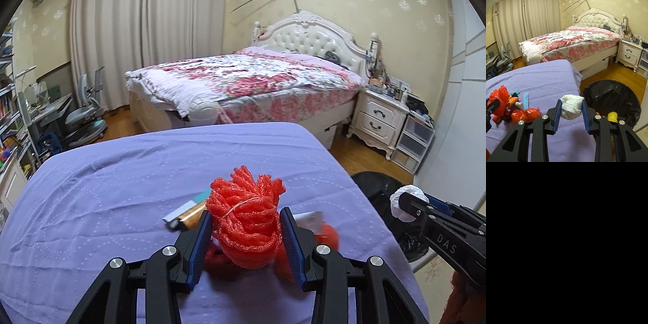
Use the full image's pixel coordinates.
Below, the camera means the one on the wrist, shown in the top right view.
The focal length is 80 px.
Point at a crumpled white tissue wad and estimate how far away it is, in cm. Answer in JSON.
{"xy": [571, 107], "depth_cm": 10.3}
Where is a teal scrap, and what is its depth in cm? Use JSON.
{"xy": [516, 91], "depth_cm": 25.2}
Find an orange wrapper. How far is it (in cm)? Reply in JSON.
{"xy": [513, 100], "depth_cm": 19.0}
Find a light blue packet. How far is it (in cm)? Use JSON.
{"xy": [526, 99], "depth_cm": 22.2}
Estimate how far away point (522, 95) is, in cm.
23.8
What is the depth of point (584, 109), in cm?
9.4
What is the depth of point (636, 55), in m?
1.112
